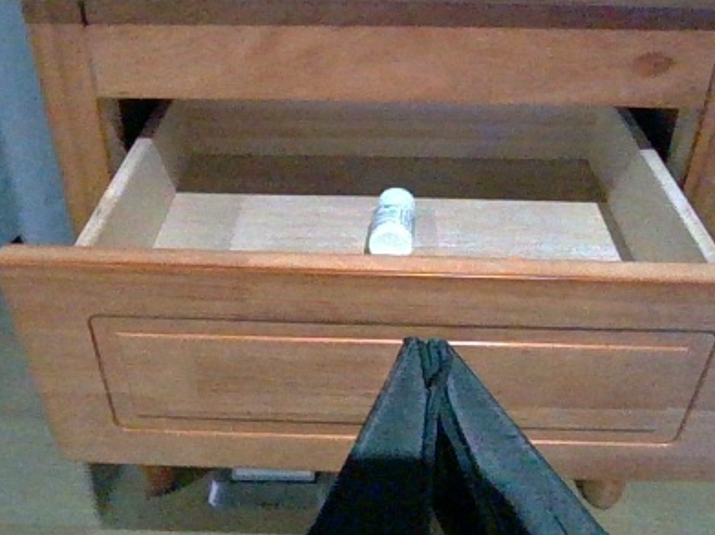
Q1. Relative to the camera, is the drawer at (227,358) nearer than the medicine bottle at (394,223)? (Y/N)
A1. Y.

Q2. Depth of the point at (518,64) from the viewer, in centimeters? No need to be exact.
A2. 43 cm.

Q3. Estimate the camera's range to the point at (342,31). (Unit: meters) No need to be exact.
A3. 0.42 m.

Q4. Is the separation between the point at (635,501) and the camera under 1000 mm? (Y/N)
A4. Y.

